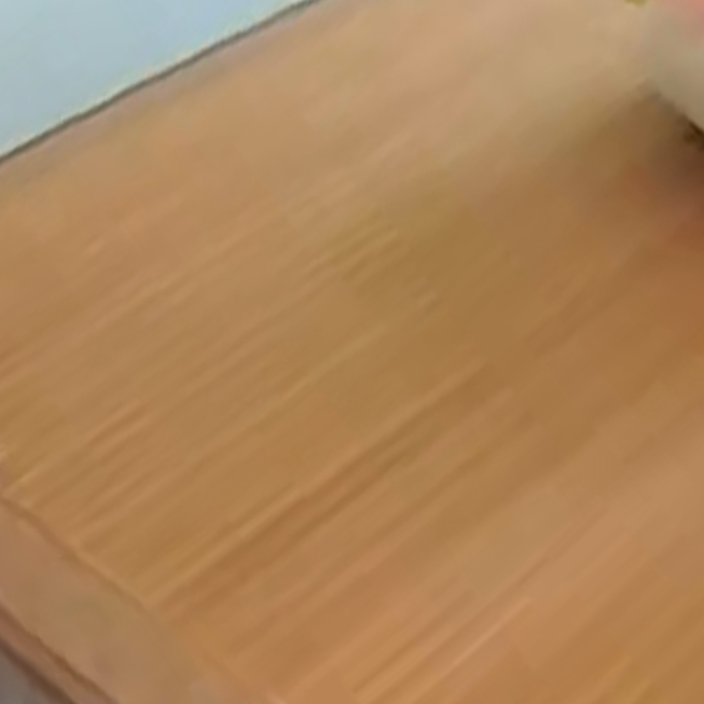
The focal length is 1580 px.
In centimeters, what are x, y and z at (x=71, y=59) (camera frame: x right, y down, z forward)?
(-24.4, -25.3, 138.0)

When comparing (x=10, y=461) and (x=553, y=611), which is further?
(x=10, y=461)

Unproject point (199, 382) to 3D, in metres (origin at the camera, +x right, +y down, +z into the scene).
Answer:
(-0.075, 0.015, 0.781)

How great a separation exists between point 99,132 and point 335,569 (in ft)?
1.40

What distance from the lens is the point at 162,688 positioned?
0.63 meters

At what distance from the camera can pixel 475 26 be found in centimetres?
110.1

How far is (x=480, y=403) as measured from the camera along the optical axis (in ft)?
2.53

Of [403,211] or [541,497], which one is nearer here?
[541,497]

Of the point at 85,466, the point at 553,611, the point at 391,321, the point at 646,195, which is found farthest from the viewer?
the point at 646,195

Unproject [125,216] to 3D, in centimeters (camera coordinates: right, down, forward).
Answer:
(-12.9, -7.7, 90.4)

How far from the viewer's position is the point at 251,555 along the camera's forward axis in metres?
0.69

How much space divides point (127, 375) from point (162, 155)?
8.31 inches

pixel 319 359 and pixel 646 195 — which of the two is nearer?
pixel 319 359

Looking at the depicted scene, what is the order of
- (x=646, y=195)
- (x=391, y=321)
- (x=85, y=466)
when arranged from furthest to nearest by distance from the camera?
(x=646, y=195) > (x=391, y=321) > (x=85, y=466)

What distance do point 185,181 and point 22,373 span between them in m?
0.18

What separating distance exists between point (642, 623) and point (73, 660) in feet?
0.77

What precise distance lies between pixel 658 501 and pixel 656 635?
0.09 m

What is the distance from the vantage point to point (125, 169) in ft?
3.11

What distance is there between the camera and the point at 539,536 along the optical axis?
2.277 feet

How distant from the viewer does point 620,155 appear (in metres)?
0.94

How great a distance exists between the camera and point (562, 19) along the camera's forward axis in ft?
3.58

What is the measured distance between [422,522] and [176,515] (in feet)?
0.36

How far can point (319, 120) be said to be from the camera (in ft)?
3.30
